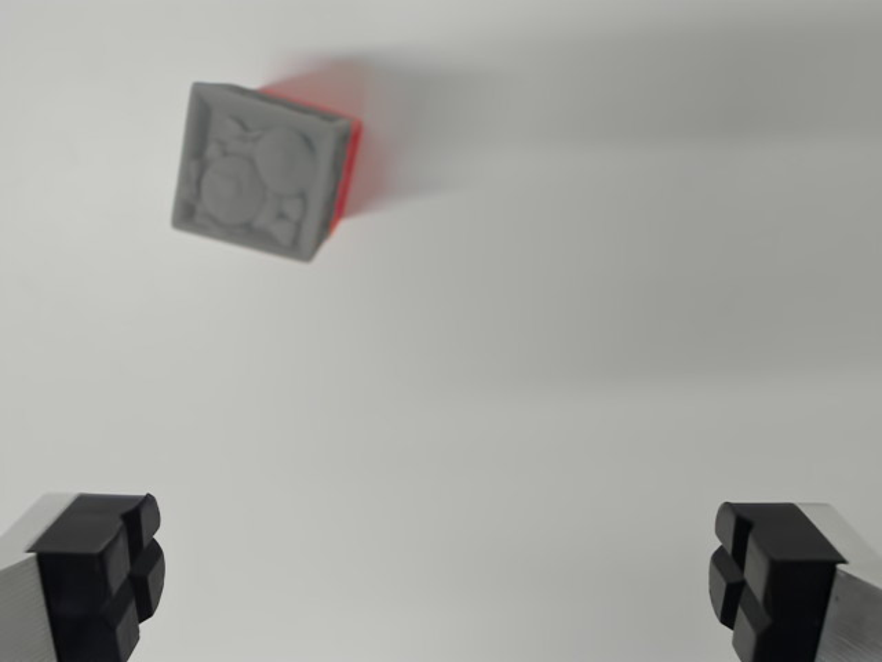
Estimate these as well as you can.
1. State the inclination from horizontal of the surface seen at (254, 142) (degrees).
3 deg
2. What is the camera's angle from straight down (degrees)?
18 deg
